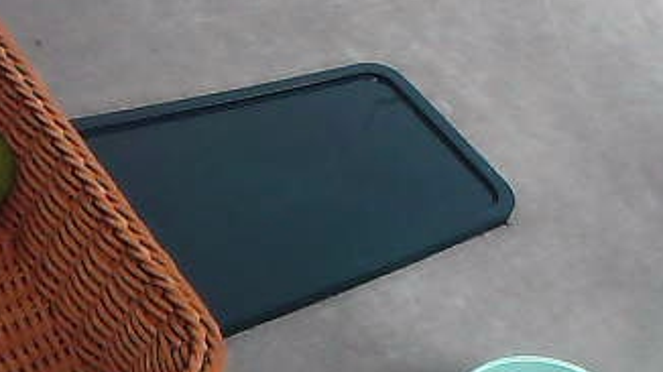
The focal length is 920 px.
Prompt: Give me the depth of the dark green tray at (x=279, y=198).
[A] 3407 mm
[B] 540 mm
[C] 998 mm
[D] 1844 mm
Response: [B] 540 mm

